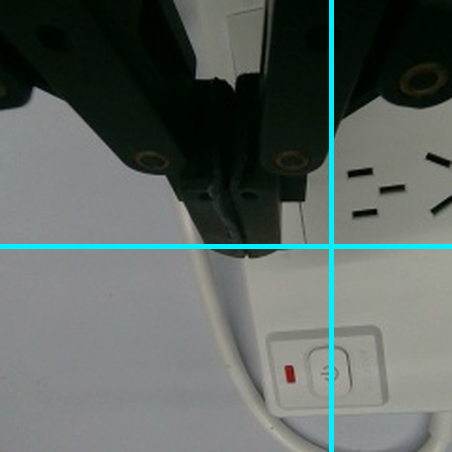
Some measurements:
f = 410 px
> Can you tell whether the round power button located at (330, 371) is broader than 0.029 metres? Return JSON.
{"value": false}
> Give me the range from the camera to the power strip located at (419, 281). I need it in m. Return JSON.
{"value_m": 0.128}
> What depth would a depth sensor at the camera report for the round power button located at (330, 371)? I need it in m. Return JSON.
{"value_m": 0.136}
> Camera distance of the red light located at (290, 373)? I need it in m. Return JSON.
{"value_m": 0.139}
